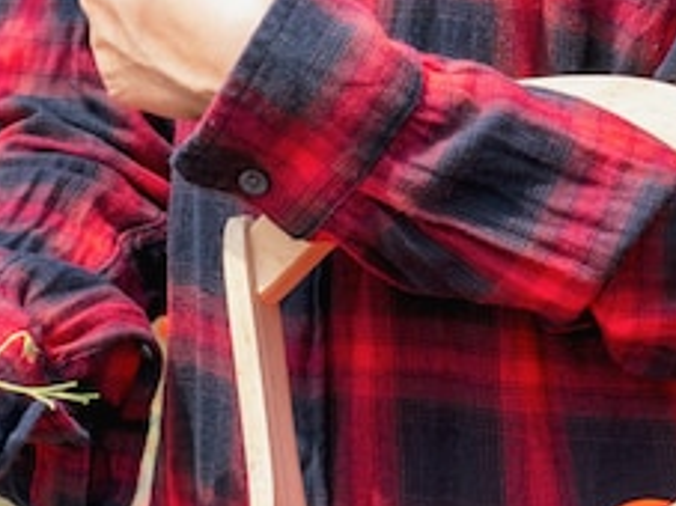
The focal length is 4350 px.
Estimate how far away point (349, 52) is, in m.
1.87
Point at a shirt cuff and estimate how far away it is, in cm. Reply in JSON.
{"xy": [305, 108], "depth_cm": 187.6}
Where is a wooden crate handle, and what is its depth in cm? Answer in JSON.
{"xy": [656, 117], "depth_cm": 188.8}
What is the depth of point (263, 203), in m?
1.90
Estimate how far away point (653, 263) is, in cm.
188.9
